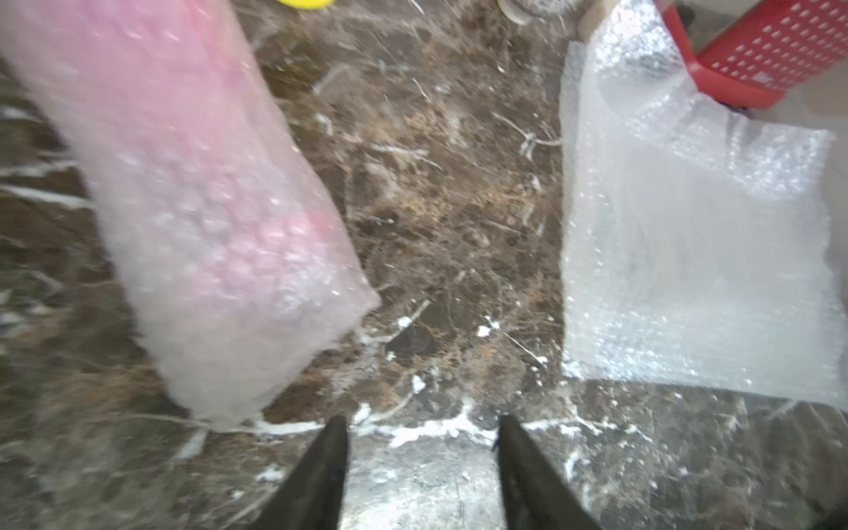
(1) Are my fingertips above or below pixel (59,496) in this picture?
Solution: above
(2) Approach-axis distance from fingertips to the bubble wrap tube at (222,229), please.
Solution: about 4.4 centimeters
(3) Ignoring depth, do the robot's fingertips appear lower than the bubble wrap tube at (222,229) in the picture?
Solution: yes
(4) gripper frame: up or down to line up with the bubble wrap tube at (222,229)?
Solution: up
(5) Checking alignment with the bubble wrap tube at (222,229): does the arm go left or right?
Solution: left
